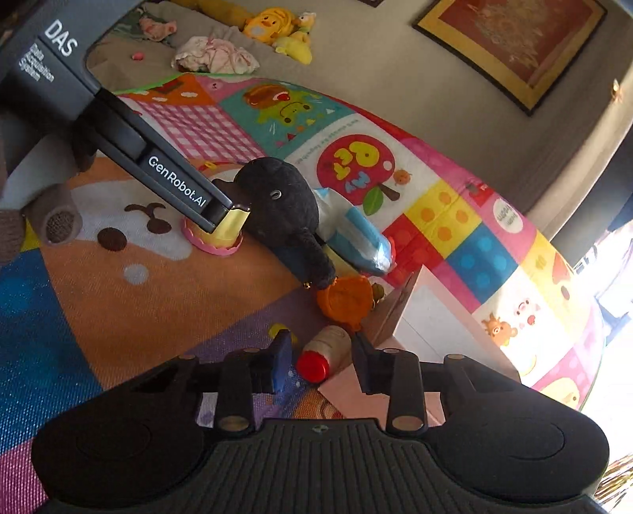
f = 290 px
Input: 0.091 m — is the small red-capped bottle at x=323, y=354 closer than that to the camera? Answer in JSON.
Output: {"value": false}
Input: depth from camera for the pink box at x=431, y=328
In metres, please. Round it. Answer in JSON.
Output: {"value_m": 0.34}
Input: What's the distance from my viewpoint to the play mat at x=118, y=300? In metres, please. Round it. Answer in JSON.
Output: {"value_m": 0.14}
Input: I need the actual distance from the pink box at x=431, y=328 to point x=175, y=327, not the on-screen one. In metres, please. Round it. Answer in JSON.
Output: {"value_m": 0.29}
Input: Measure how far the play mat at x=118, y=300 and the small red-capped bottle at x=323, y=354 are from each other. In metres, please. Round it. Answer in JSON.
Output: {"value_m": 0.13}
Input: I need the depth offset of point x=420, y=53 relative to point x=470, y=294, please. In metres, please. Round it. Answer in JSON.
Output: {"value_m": 0.62}
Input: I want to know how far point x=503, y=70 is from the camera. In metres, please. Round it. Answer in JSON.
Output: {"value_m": 0.91}
